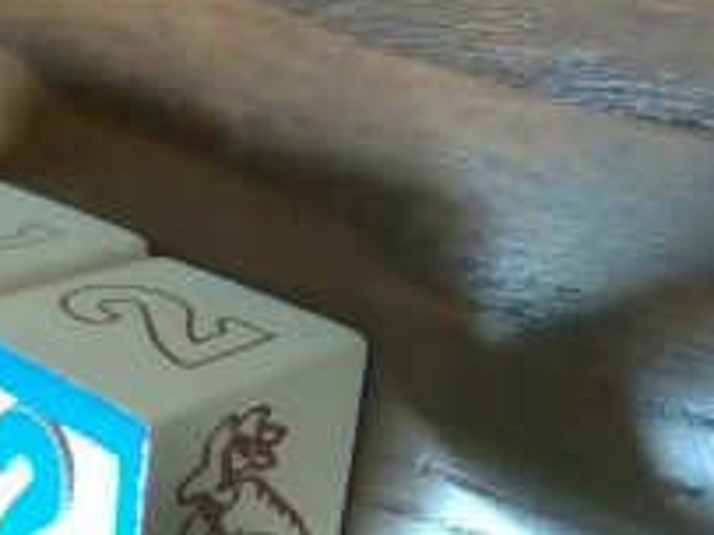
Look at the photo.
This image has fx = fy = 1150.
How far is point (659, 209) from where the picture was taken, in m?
0.094

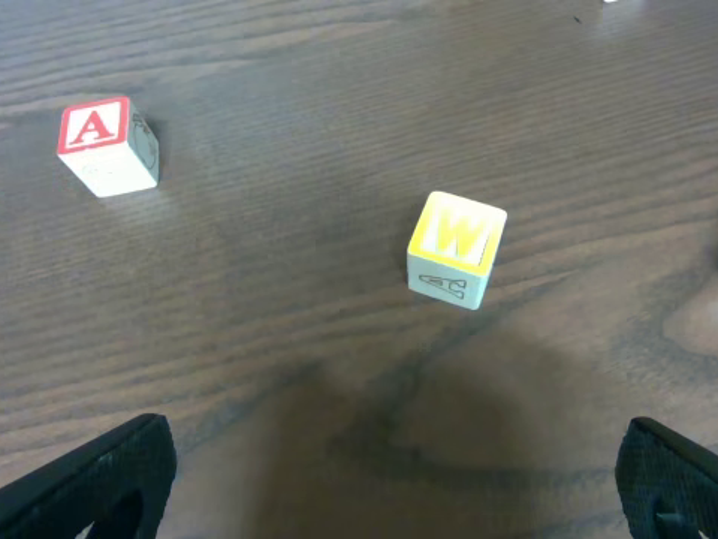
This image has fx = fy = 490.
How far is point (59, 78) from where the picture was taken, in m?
0.285

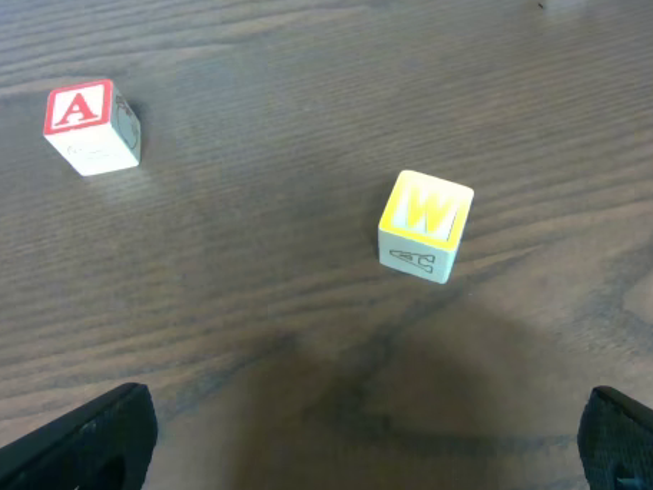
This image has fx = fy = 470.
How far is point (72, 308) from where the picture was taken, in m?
0.206

